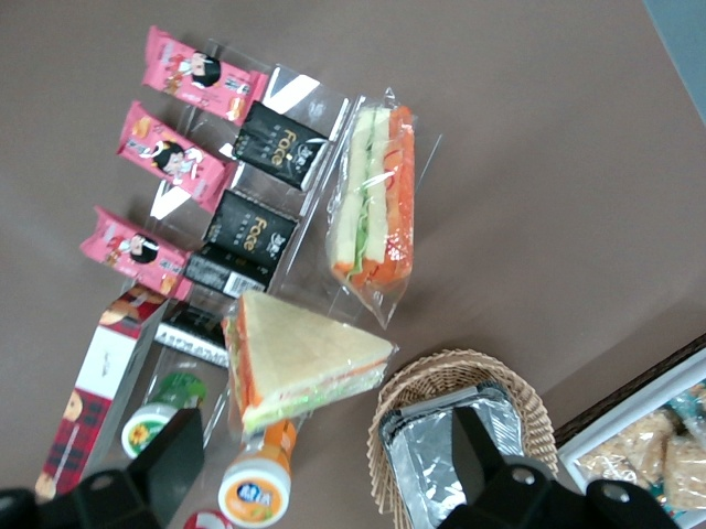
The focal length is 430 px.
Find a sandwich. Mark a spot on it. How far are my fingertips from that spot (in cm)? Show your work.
Where the fingertips would meet: pixel (331, 411), depth ~ 15.5 cm
Sandwich: pixel (300, 360), depth ~ 31.2 cm
Ahead = object depth - fingertip depth = 31.2 - 15.5 = 15.7 cm
Right of the fingertips ~ -3.2 cm
Down from the fingertips ~ 1.7 cm
Straight-line distance = sqrt(ahead**2 + right**2 + down**2) = sqrt(15.7**2 + (-3.2)**2 + 1.7**2) = 16.1 cm
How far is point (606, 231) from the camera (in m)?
0.526
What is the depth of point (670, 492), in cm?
55.4
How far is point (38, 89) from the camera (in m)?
0.463
